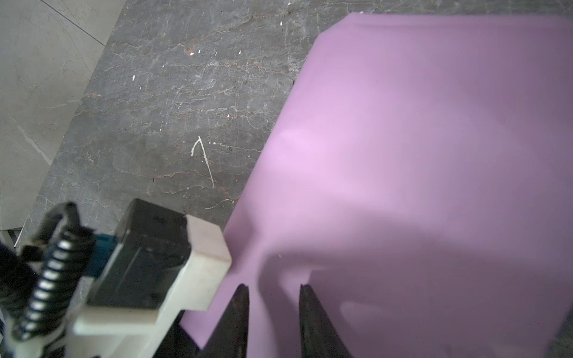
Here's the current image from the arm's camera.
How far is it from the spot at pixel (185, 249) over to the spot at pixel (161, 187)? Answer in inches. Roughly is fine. Around 8 inches
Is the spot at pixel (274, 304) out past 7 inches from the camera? No
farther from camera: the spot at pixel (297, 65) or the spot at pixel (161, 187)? The spot at pixel (161, 187)
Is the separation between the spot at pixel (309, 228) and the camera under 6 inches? Yes
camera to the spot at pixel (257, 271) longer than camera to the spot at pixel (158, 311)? Yes
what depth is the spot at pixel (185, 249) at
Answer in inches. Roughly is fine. Around 3 inches
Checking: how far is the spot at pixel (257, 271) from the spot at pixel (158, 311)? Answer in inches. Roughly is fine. Around 2 inches
